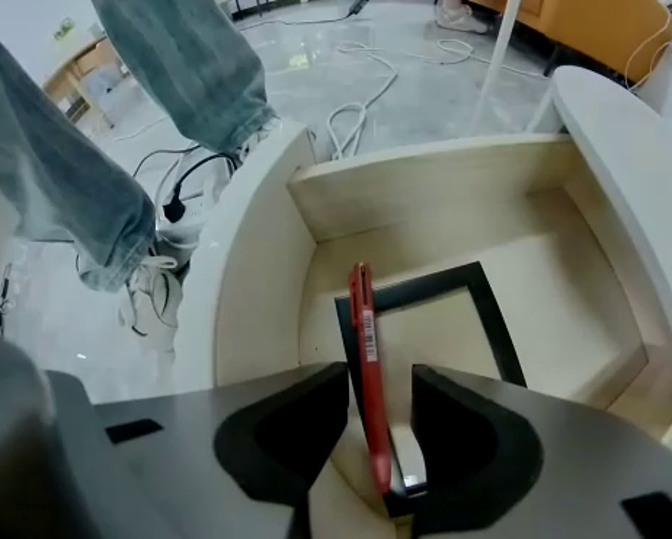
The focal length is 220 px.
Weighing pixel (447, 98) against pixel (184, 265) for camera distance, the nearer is pixel (184, 265).
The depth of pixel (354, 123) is 38.8 centimetres.
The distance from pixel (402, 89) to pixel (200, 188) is 50.5 centimetres.
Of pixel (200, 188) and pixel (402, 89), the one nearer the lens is pixel (200, 188).
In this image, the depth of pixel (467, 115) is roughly 35.5 centimetres.
